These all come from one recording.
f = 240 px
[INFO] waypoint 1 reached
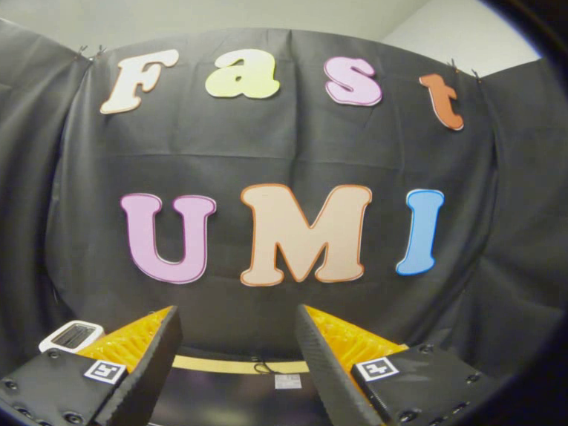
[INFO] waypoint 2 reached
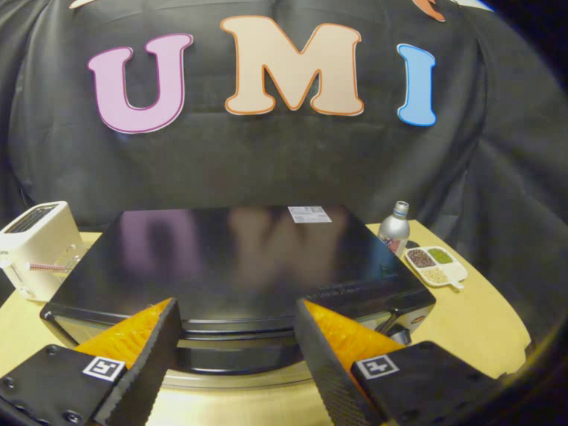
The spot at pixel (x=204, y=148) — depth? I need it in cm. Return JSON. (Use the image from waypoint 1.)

{"estimate_cm": 60.7}

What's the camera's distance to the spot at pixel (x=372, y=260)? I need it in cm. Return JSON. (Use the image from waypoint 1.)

{"estimate_cm": 67.5}

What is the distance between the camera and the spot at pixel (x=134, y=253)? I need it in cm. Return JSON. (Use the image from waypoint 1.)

{"estimate_cm": 61.5}

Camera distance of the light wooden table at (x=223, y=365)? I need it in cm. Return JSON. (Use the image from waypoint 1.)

{"estimate_cm": 60.3}

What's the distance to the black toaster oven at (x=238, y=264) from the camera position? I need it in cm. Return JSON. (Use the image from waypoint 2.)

{"estimate_cm": 20.3}

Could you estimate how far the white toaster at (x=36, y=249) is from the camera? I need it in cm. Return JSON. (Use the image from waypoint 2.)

{"estimate_cm": 24.0}

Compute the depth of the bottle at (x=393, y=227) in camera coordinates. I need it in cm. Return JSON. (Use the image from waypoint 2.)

{"estimate_cm": 43.4}

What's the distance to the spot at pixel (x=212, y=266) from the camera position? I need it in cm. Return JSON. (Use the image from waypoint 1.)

{"estimate_cm": 63.4}

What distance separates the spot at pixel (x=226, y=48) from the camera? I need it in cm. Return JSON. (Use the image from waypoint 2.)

{"estimate_cm": 42.8}

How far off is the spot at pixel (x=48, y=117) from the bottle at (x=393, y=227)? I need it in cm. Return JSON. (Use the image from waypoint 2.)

{"estimate_cm": 93.9}

